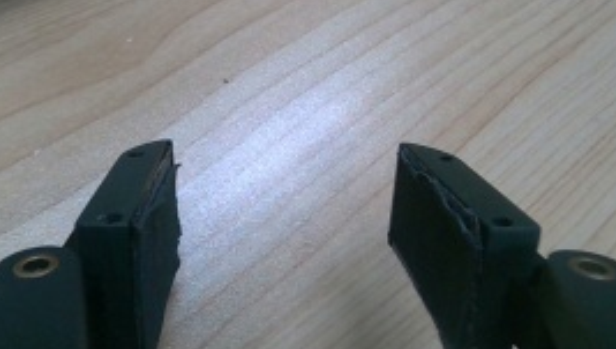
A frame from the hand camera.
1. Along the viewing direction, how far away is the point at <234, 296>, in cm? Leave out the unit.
11.0
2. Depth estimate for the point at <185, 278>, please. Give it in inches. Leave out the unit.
4.3
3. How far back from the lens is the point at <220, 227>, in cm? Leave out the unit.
11.6
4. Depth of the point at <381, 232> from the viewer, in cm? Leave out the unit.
12.7
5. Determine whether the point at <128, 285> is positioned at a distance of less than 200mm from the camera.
Yes.
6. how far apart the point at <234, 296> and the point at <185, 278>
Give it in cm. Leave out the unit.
1.2
